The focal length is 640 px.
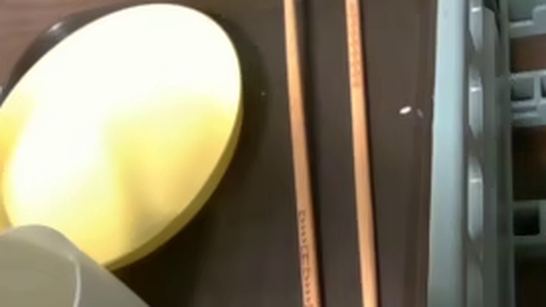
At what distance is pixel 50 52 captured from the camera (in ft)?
1.459

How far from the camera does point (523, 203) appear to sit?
263mm

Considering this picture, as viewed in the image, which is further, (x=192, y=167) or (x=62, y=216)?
(x=62, y=216)

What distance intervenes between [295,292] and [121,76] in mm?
202

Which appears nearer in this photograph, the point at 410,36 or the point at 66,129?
the point at 410,36

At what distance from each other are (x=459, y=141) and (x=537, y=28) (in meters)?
0.144

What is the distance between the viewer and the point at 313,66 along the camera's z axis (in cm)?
36.8

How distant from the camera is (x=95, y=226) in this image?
37.1 cm

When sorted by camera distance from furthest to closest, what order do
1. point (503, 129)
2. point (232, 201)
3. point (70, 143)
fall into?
point (70, 143)
point (232, 201)
point (503, 129)

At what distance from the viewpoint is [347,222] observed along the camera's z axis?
30.6 centimetres

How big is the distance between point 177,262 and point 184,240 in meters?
0.013

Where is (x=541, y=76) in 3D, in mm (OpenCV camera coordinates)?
(122, -35, 290)

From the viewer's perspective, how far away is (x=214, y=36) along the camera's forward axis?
38.5cm

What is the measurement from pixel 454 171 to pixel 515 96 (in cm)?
13.1

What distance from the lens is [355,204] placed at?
30.9 centimetres

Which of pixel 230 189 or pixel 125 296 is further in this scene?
pixel 230 189

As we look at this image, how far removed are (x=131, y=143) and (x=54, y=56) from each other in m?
0.096

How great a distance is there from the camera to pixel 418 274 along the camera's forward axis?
0.276 m

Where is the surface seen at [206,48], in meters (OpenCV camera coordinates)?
(-0.038, -0.060, 0.389)

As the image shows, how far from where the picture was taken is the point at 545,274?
0.249 m

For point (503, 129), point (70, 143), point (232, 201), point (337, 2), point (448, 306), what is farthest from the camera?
point (70, 143)

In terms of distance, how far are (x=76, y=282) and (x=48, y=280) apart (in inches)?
1.54

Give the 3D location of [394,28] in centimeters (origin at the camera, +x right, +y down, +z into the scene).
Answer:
(6.8, -6.8, 35.9)
